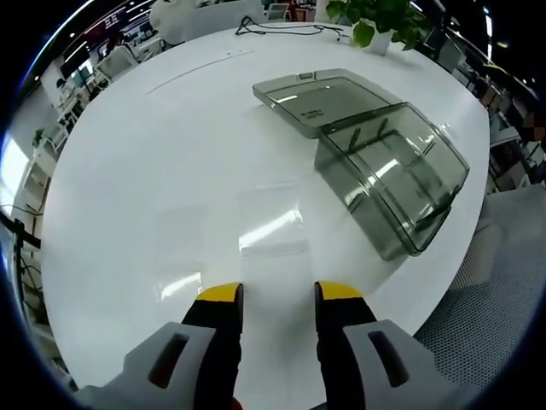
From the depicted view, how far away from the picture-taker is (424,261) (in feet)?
0.398

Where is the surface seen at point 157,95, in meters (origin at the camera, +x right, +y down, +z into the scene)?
(-0.246, -0.222, 0.258)

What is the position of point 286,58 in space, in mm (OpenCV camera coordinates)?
(19, -314, 297)

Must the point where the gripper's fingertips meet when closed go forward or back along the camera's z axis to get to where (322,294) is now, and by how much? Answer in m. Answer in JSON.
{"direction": "back", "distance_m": 0.030}

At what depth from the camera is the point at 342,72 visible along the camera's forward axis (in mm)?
212

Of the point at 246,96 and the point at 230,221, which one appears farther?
the point at 246,96

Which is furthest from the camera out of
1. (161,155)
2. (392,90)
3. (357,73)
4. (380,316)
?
(357,73)

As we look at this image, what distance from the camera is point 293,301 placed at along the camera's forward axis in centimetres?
11.6

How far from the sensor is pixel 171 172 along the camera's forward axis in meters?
0.167

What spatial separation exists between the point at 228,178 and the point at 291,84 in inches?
5.77

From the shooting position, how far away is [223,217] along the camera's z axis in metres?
0.145

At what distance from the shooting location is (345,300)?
2.98 inches

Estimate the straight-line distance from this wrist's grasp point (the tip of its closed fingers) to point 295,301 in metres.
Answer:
0.015

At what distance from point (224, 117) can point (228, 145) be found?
0.054 meters

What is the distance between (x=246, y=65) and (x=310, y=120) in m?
0.254

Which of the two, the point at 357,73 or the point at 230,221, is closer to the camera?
the point at 230,221

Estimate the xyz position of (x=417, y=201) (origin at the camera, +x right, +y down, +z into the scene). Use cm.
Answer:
(14.7, -0.3, 14.7)

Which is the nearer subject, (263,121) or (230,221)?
(230,221)

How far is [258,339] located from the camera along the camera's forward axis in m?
0.103

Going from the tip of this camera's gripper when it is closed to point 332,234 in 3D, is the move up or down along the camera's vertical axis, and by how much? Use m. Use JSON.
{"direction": "up", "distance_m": 0.034}

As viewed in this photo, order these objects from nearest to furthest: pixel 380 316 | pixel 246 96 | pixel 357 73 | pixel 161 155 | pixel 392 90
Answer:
pixel 380 316
pixel 161 155
pixel 246 96
pixel 392 90
pixel 357 73

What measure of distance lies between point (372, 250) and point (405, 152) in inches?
5.43

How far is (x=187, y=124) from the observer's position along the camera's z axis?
0.658 feet

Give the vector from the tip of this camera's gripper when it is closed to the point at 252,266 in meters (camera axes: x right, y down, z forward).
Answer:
(-0.022, -0.012, 0.012)

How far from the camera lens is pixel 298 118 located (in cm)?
15.7

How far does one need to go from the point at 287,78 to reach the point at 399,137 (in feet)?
0.549

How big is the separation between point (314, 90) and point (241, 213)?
17.2 cm
